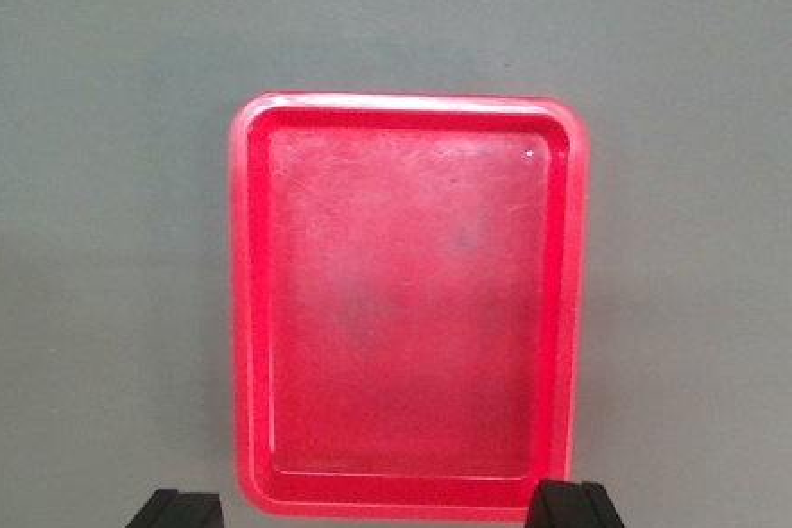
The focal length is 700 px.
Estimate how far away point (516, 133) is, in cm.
53.7
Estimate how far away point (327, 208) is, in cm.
54.7
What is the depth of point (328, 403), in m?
0.57
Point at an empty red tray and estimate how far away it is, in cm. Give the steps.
Location: (405, 106)
Edges: (400, 517), (410, 95)
Apparent size = √((410 - 400)² + (517 - 95)²) = 422 px
Physical size ≈ 33.0 cm
Depth = focal length · physical size / apparent size = 700 · 33.0 / 422 = 54.7 cm
